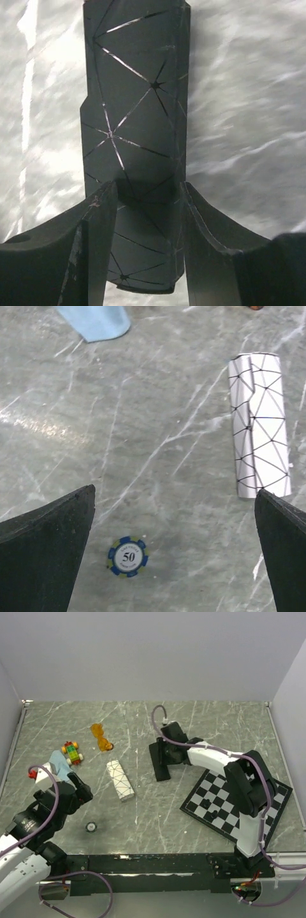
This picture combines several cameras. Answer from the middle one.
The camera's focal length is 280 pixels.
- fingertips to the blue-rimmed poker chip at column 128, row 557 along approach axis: 0.6 inches.
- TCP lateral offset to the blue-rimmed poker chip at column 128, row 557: Left by 2.0 inches.
